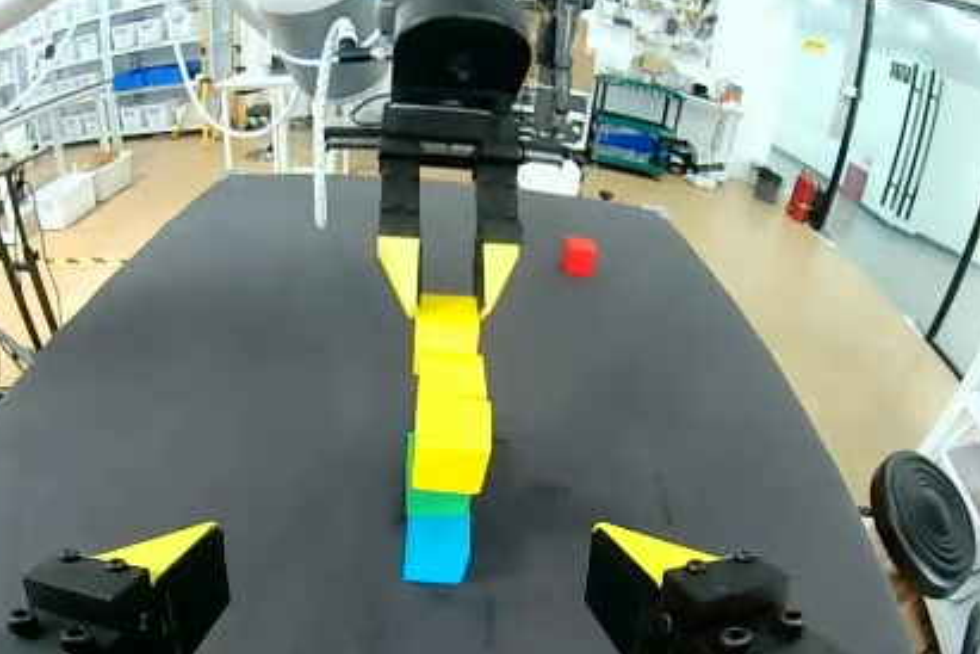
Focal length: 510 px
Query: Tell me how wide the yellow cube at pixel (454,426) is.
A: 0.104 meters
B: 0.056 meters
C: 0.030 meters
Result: C
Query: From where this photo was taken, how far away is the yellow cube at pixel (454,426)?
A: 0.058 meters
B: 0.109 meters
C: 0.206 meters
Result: C
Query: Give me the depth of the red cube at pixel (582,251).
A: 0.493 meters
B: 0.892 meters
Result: A
